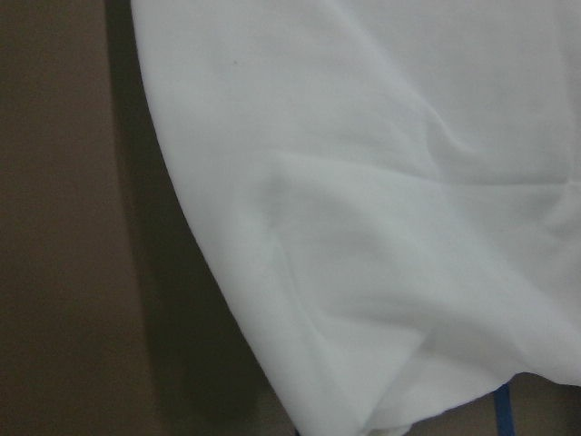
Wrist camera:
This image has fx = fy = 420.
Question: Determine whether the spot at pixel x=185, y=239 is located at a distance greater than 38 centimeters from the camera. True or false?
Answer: false

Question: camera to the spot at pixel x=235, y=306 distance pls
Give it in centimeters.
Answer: Approximately 17.5 centimeters.

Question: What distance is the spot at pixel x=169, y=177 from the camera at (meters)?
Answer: The camera is 0.181 meters from the spot at pixel x=169, y=177.

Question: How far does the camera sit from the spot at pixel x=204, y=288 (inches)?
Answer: Approximately 7.1 inches.

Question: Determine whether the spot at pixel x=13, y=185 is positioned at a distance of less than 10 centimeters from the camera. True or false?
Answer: false

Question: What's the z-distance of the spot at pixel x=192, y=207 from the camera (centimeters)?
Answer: Roughly 17.9 centimeters.

